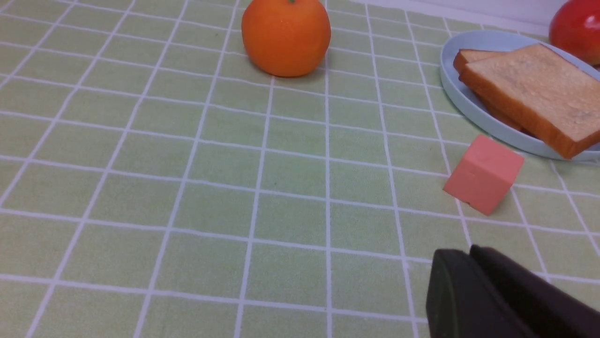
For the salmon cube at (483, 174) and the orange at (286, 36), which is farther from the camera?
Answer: the orange
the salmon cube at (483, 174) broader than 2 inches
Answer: no
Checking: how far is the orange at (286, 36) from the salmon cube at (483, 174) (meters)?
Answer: about 0.180 meters
